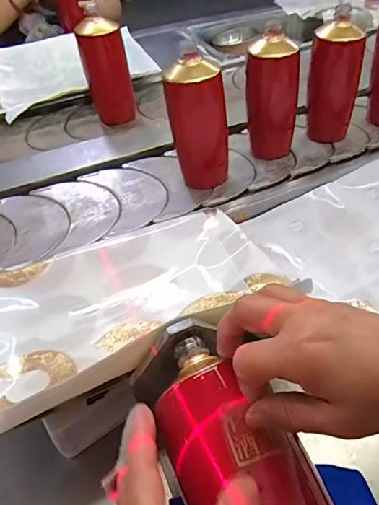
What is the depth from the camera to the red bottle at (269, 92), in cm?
65.5
